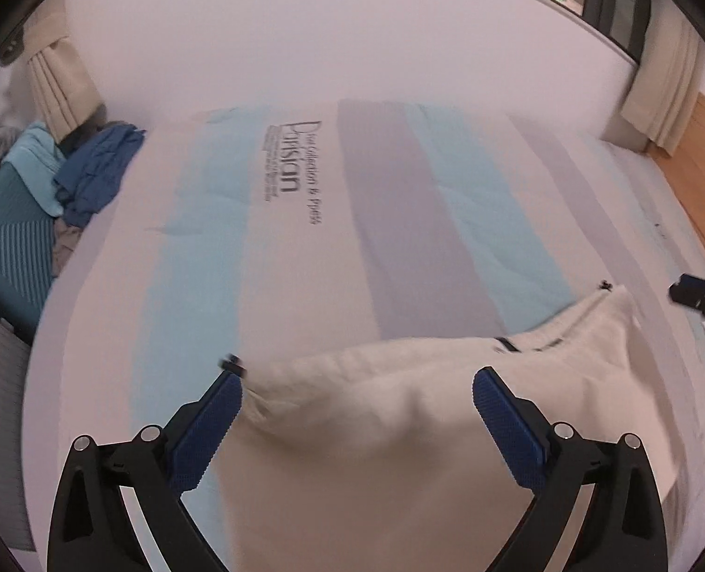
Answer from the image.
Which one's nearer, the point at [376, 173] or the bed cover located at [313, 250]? the bed cover located at [313, 250]
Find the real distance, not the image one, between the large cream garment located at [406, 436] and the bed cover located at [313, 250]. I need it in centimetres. 22.0 centimetres
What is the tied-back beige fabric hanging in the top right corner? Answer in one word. Curtain
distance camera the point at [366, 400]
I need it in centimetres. 20.5 centimetres
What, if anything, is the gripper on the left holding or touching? The tip of the left gripper appears to be at the upper left corner of the cream cloth.
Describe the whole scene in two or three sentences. A cream piece of clothing or cloth lies on a bed covered in pale pink, light blue and lilac stripes, with some printed lettering on the cover. Two black gripper jaws with blue pads reach in from the bottom of the view. Beige curtains hang in the upper corners, and blue fabrics are piled on the left.
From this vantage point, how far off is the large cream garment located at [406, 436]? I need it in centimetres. 19.6 centimetres
